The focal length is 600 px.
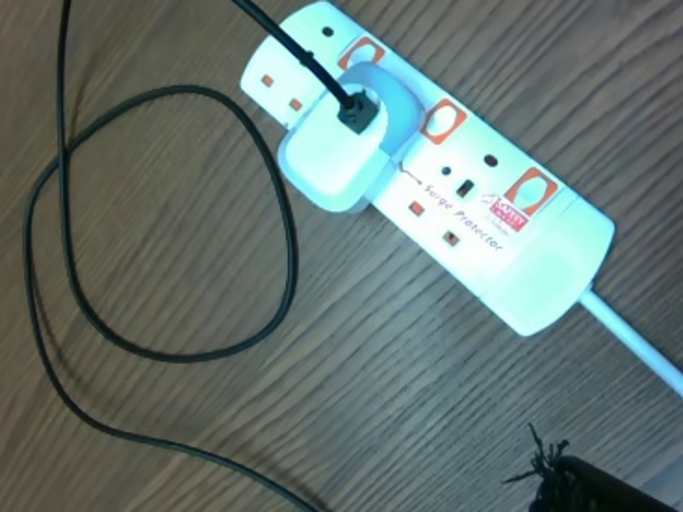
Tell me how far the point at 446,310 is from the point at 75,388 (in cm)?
25.9

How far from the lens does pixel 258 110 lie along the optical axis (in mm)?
357

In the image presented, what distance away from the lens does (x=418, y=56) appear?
0.331m

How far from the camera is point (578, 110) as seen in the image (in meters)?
0.311

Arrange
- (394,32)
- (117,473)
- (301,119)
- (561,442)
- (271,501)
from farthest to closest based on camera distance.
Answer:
1. (117,473)
2. (271,501)
3. (394,32)
4. (561,442)
5. (301,119)

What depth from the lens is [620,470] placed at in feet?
1.010

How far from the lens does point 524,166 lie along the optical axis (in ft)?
0.975

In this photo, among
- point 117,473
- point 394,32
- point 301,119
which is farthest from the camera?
point 117,473

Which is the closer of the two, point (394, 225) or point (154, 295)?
point (394, 225)

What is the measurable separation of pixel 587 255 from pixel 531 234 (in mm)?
25

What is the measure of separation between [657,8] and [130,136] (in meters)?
0.296

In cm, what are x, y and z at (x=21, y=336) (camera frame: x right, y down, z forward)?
(-23.5, 6.0, 41.4)

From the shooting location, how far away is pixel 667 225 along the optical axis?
0.301 meters

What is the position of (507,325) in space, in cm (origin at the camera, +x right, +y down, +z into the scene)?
(8.3, 3.6, 32.1)

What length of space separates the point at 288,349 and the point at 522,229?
0.478 feet

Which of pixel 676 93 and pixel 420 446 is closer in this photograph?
pixel 676 93

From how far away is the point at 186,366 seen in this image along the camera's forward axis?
0.374 m

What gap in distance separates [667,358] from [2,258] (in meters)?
0.420

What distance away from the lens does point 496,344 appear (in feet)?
1.058

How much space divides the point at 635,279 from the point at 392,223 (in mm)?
118

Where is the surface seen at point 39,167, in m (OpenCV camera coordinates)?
(-0.216, -0.064, 0.406)

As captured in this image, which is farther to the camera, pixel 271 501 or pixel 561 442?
pixel 271 501

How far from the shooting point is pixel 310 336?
1.150ft
